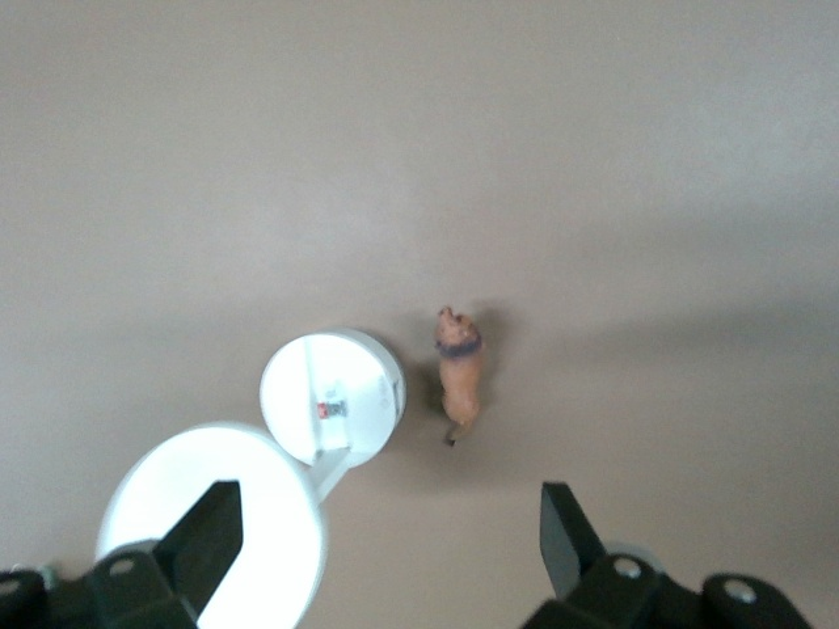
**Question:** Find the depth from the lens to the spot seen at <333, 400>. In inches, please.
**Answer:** 16.7 inches

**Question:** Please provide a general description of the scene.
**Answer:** The photo shows a plain, greyish-beige surface with a small orange-brown animal figurine that has a dark band around its neck. Beside it is a white object with two rounded parts joined by a narrow piece. Two black gripper fingers extend into view from the bottom corners.

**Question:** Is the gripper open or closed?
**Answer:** The gripper is open.

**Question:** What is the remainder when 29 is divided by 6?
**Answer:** The remainder is 5.

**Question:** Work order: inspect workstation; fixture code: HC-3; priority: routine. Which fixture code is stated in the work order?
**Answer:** The stated fixture code is HC-3.

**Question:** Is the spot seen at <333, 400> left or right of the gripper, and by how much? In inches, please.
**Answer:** 2.6 inches to the left

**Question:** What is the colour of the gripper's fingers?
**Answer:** They are black.

